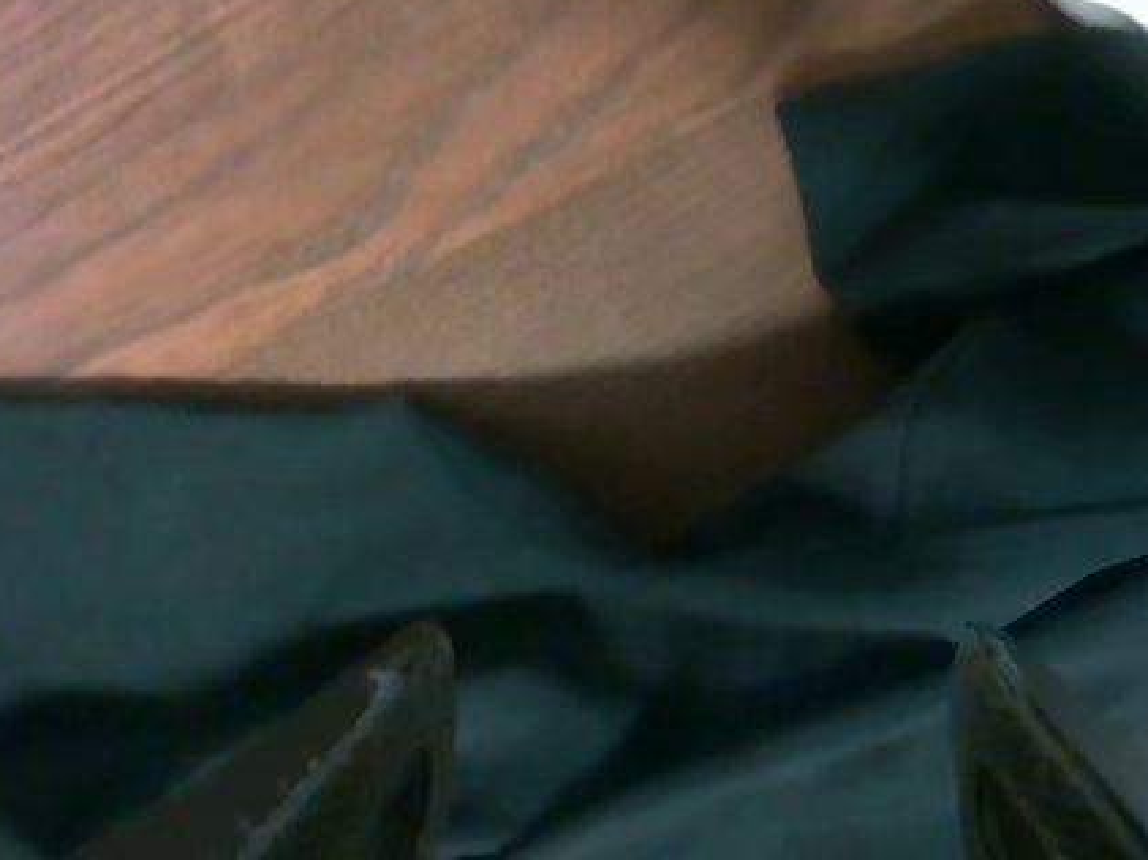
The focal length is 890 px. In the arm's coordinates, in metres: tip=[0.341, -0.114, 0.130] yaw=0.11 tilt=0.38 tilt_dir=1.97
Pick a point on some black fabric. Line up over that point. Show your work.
Black fabric: at (129, 561)
Where the gripper would land: (767, 467)
Offset right in the picture ~ -0.189 m
Offset up in the picture ~ -0.034 m
Picture right, in the arm's axes = (cos(yaw), sin(yaw)) = (cos(0.11), sin(0.11)) = (0.994, 0.110)
Picture up, in the arm's axes = (-sin(yaw), cos(yaw)) = (-0.110, 0.994)
Move = offset right * picture right + offset up * picture up = -0.189 * (0.994, 0.110) + (-0.034) * (-0.110, 0.994) = (-0.184, -0.055) m
Target = tip + move = (0.341, -0.114) + (-0.184, -0.055) = (0.157, -0.169) m
Length of the move = sqrt((-0.184)**2 + (-0.055)**2) = 0.192 m
Already lined up (within 0.02 m)? 0.192 >= 0.02, so no
